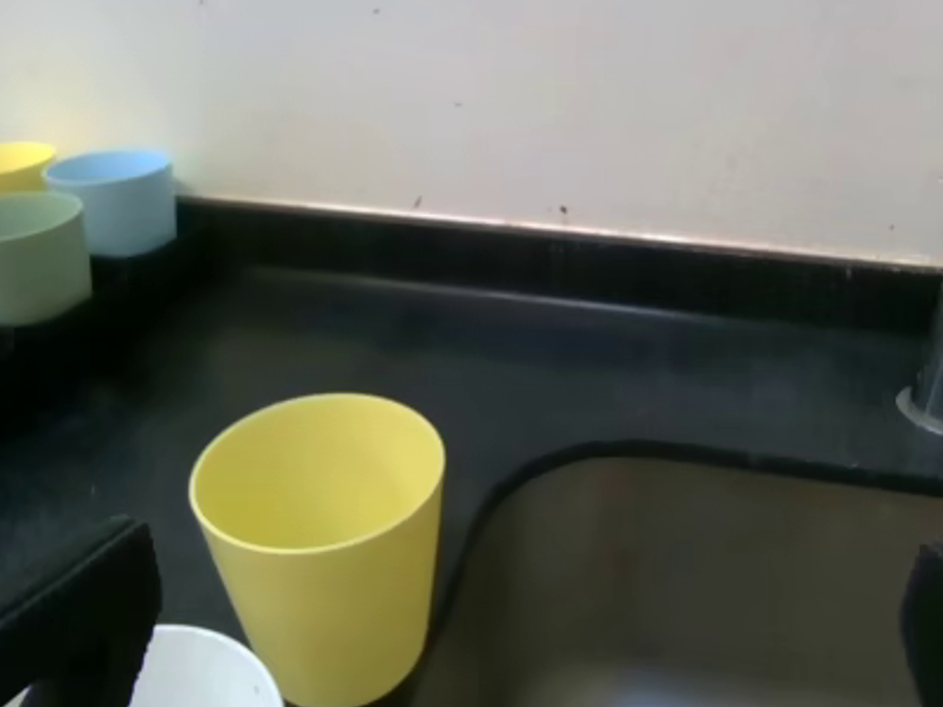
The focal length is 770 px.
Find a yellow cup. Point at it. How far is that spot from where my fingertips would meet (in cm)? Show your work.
Where the fingertips would meet: pixel (540, 544), depth ≈ 9.9 cm
Yellow cup: pixel (319, 474), depth ≈ 26.8 cm
Ahead = object depth − fingertip depth = 26.8 − 9.9 = 16.9 cm
Right of the fingertips ≈ -7.6 cm
Down from the fingertips ≈ 2.8 cm
Distance = √(ahead² + right² + down²) = √(16.9² + (-7.6)² + 2.8²) = 18.7 cm
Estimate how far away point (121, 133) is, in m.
0.54
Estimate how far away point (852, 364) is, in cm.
43.7
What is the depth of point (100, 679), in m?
0.09
